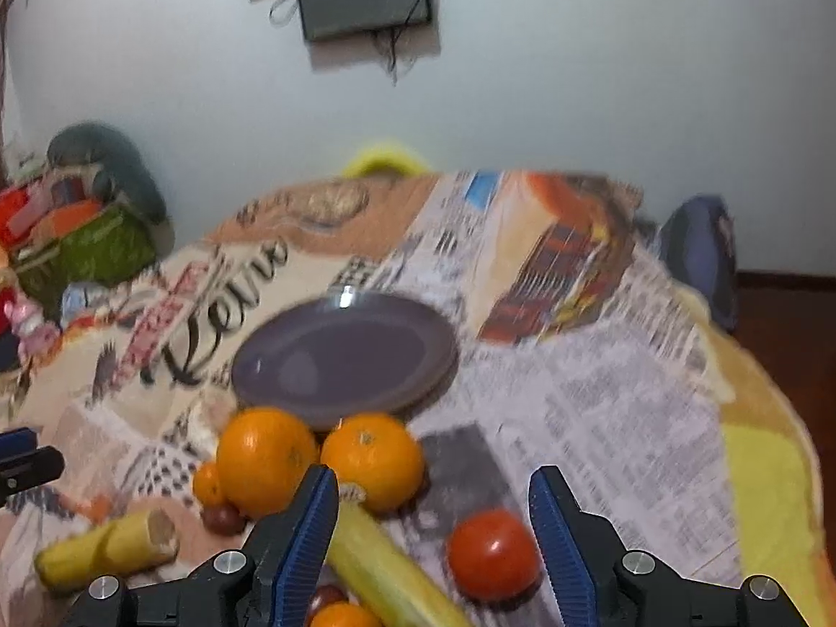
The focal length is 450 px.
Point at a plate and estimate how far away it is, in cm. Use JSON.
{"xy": [344, 353], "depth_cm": 38.6}
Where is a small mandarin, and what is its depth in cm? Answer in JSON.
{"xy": [207, 484], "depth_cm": 25.5}
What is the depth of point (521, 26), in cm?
102.6
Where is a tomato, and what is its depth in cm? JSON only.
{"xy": [492, 555], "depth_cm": 19.7}
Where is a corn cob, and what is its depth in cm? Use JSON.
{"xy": [401, 594], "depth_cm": 18.5}
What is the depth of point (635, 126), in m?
1.181
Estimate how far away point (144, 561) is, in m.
0.212
